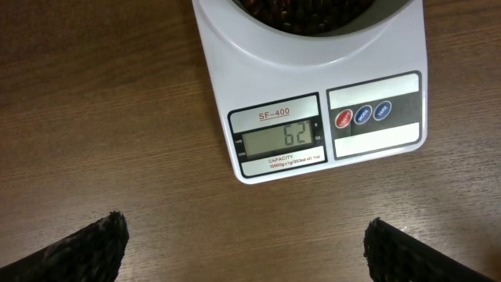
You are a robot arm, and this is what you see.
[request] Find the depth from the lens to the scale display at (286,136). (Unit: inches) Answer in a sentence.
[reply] Measured from the camera, the scale display at (286,136) is 7.6 inches away.
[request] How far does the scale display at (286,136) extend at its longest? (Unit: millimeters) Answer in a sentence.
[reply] The length of the scale display at (286,136) is about 52 millimeters.
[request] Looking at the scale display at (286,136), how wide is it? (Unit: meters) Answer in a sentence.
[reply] A gripper closing on the scale display at (286,136) needs an opening of about 0.018 meters.
